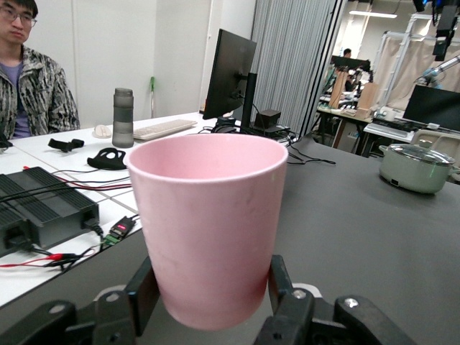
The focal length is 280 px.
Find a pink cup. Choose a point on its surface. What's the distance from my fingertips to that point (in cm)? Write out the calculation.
Where the fingertips would meet: pixel (214, 280), depth ≈ 16.4 cm
Pink cup: pixel (208, 190), depth ≈ 9.1 cm
Forward = object depth - fingertip depth = 9.1 - 16.4 = -7.3 cm
Right of the fingertips ≈ 0.3 cm
Down from the fingertips ≈ -5.7 cm
Total distance = √(forward² + right² + down²) = √((-7.3)² + 0.3² + (-5.7)²) = 9.3 cm
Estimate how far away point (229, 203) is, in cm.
9.4
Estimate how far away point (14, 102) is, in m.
1.26
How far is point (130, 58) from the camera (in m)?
2.46
